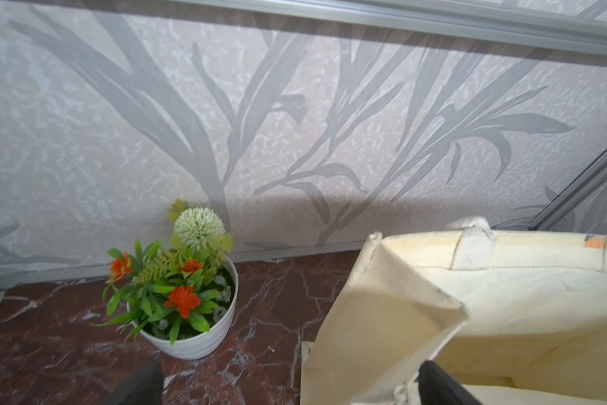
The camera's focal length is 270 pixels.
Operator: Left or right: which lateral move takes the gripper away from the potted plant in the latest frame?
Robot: right
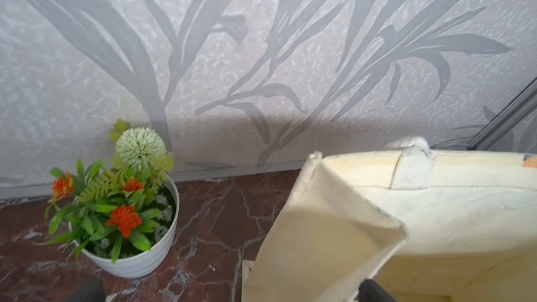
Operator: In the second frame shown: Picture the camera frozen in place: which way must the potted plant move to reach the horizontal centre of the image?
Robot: right
